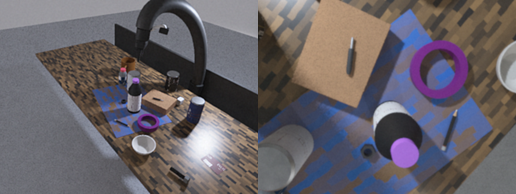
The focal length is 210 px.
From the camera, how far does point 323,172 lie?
1.366 feet

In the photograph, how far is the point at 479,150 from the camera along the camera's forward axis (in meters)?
0.44

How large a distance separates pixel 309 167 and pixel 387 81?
0.755 ft

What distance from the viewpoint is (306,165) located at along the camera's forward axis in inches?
16.22

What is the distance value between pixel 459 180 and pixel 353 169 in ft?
0.74

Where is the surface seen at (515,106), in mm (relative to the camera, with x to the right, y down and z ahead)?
(264, 21, 432)

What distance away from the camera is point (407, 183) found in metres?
0.43

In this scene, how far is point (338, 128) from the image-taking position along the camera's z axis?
1.335ft

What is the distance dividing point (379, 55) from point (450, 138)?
21.8cm

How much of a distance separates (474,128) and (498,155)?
1.16 m

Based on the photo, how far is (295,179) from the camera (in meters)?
0.41

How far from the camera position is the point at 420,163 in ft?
1.41

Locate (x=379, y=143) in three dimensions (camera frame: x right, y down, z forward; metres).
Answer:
(-0.009, 0.060, 0.272)

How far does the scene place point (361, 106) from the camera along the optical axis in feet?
1.33

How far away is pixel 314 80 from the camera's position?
35.4 centimetres

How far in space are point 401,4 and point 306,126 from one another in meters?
0.29

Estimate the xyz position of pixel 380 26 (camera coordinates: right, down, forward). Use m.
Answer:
(-0.010, -0.116, 0.351)

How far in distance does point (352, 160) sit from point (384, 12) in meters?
0.29
